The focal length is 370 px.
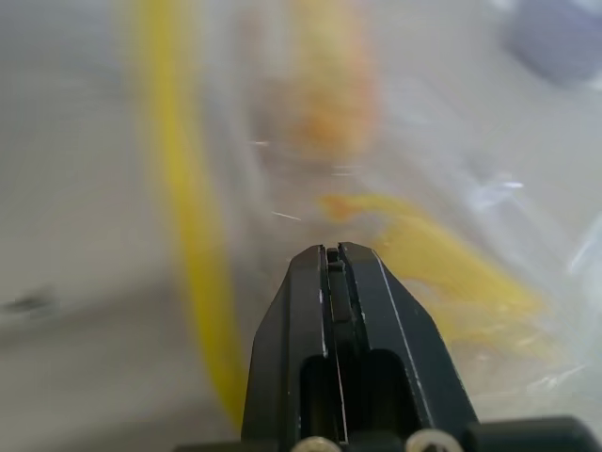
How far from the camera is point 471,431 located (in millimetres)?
50

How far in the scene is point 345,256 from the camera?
8.3 cm

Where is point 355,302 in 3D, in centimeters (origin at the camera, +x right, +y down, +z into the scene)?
(1.1, 1.4, 6.9)

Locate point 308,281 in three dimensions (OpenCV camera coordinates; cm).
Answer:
(0.2, 1.1, 7.4)

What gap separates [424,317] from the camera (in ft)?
0.215

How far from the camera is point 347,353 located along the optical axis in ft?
0.212

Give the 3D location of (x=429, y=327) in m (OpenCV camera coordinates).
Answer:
(0.023, 0.018, 0.064)

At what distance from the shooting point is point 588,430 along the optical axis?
0.048m

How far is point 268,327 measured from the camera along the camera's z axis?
0.221ft

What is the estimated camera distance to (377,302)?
6.8 centimetres

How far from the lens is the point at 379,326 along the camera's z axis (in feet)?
0.208

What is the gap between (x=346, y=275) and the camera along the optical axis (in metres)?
0.078
